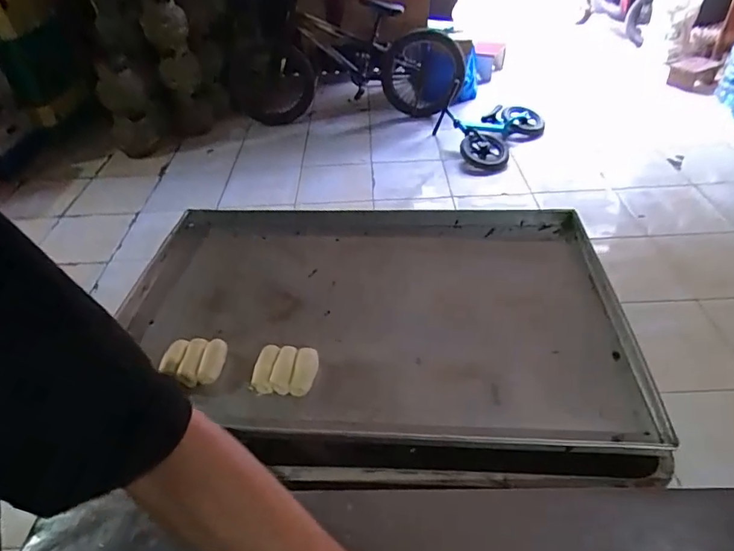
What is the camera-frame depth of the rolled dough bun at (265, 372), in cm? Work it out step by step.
Edge pixels: (269, 344), (260, 394)
True span across the line of sight ≈ 6.5 cm
Apparent span = sqrt((269 - 260)^2 + (394 - 344)^2) = 51 px
Focal length ≈ 480 px
Distance = focal length * true span / apparent span = 480 * 6.5 / 51 = 61.2 cm
